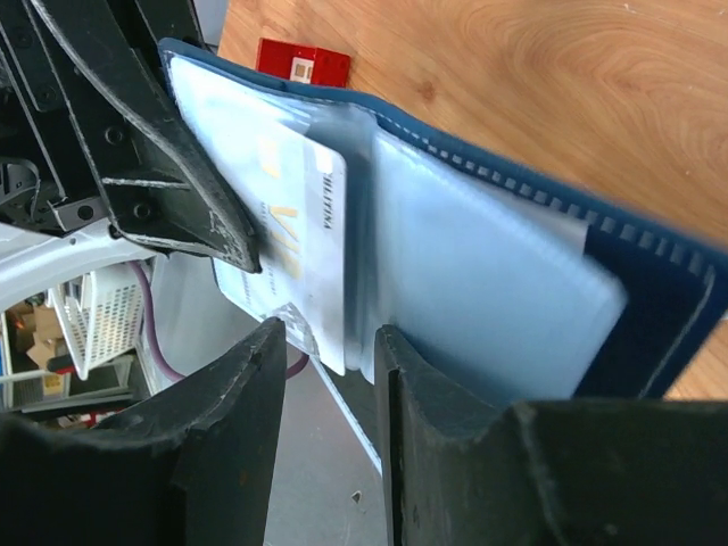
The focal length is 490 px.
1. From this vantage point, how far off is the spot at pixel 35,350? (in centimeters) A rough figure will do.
It's roughly 384 centimeters from the lens.
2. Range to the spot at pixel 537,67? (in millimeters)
The camera is 263 millimeters from the spot at pixel 537,67.
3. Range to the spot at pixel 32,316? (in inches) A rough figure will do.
I'd say 156 inches.
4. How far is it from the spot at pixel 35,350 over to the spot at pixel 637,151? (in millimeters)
Around 4612 millimeters.
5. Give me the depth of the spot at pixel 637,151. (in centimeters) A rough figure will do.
Roughly 23 centimeters from the viewpoint.
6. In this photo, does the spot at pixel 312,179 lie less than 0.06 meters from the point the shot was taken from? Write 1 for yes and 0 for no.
0
